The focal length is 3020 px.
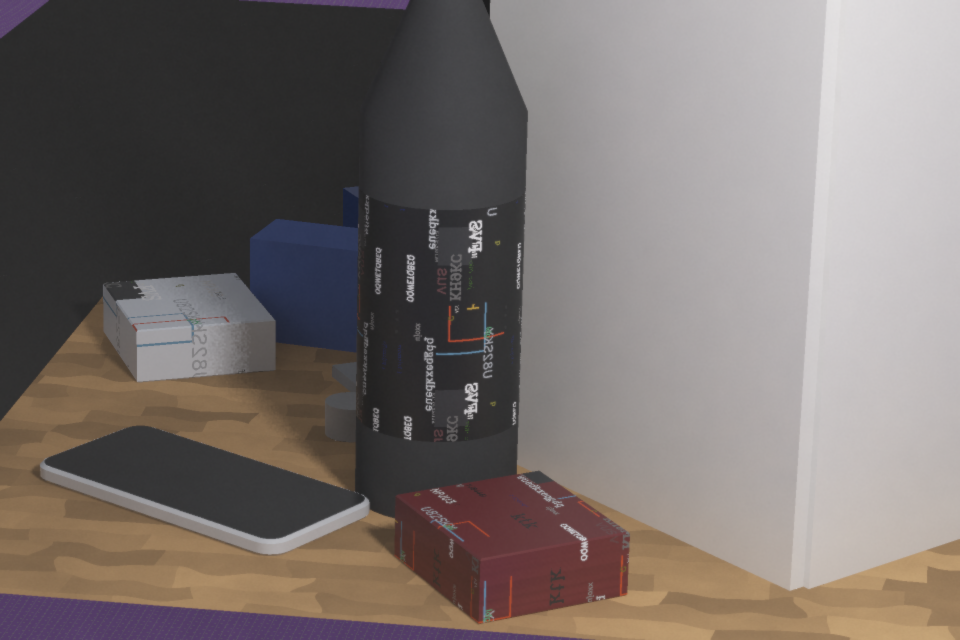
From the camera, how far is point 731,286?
4.319 ft

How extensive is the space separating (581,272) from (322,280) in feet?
0.807

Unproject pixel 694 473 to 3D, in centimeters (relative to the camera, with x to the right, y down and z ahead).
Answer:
(9.7, 6.9, 135.8)

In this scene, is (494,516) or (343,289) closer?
(494,516)

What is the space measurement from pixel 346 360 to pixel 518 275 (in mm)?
244

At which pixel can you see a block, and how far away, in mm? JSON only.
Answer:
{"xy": [308, 282], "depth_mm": 1606}

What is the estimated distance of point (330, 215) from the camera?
6.077ft

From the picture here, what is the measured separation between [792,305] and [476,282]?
0.492 ft

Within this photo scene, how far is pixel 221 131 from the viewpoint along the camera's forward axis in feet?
6.672

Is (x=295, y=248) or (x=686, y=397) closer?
(x=686, y=397)

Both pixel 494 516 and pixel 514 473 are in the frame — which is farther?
pixel 514 473

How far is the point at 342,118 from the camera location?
2074 mm

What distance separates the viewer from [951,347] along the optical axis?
134.4cm

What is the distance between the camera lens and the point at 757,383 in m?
1.315

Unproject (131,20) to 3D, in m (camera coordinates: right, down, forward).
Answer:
(-0.270, -0.232, 2.341)

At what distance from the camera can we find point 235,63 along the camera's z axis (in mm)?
2217

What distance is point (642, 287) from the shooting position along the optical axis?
136.3 centimetres

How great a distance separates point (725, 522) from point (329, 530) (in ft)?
0.588
